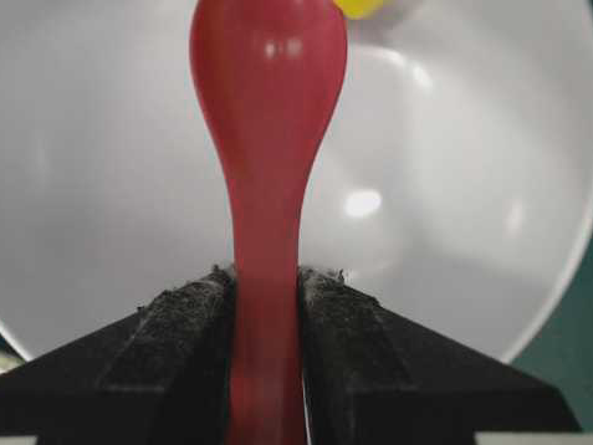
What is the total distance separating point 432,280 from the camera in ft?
0.709

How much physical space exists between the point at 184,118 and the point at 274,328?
0.309 feet

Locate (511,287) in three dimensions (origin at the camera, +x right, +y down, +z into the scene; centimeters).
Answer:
(5.2, 1.6, 19.5)

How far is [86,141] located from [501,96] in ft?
0.363

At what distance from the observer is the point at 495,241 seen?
204 millimetres

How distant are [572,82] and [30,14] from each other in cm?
12.7

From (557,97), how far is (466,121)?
0.034 meters

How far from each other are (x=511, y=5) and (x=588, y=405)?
0.476 feet

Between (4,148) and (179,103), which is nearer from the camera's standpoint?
(4,148)

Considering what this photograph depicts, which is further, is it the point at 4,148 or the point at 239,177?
the point at 4,148

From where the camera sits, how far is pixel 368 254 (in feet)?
0.758

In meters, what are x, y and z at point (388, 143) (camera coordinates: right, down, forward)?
(0.026, -0.023, 0.232)

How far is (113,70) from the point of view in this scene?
8.69 inches

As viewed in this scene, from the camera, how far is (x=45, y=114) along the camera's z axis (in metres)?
0.209

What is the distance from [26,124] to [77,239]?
0.107 ft

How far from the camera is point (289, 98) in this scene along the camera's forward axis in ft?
0.553

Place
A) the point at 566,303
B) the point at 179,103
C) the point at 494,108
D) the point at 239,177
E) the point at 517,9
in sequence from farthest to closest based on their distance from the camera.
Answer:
the point at 566,303, the point at 179,103, the point at 494,108, the point at 517,9, the point at 239,177

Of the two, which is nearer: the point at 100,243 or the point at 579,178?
the point at 579,178

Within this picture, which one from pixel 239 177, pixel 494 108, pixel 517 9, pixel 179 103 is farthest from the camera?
pixel 179 103

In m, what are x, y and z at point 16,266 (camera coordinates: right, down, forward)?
(-0.069, 0.011, 0.199)

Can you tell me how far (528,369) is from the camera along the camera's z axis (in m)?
0.265

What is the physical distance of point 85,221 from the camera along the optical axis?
218 millimetres

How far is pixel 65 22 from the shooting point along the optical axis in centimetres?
20.4
